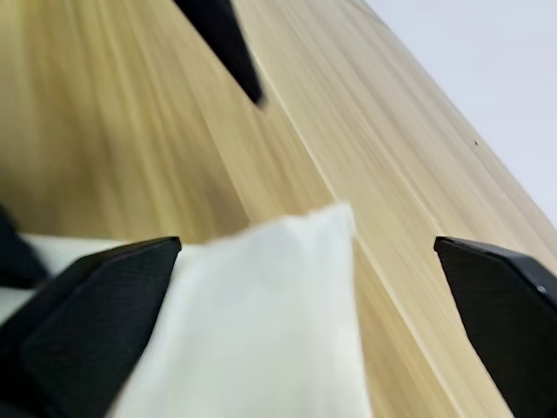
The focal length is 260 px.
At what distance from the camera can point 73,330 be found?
0.053 meters

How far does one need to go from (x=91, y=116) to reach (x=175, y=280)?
0.343 ft

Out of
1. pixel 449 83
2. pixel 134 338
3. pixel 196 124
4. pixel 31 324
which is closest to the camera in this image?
pixel 31 324

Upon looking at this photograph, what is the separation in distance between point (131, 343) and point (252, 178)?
0.126 m

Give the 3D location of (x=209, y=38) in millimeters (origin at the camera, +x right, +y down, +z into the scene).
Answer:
(-26, -67, 95)

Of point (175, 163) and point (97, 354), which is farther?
point (175, 163)

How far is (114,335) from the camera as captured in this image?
0.214 feet

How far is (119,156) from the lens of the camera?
13.9cm

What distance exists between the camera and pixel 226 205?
0.155 metres

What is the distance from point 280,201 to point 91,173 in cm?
10.5

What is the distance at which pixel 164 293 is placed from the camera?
0.088m

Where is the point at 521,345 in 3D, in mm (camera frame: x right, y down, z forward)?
(53, 27, 58)

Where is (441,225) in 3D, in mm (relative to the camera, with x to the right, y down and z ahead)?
(167, 2, 278)

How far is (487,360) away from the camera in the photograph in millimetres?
70

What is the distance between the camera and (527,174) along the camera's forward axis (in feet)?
1.511

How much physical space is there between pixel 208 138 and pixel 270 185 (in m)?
0.052

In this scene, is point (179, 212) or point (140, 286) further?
point (179, 212)

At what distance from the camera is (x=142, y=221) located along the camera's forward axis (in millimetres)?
126

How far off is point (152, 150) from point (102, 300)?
11.2 centimetres

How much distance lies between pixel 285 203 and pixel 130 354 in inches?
5.07

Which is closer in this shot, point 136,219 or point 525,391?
point 525,391

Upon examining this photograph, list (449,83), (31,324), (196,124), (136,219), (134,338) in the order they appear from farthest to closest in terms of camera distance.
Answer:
(449,83)
(196,124)
(136,219)
(134,338)
(31,324)

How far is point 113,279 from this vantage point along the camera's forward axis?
0.213 ft
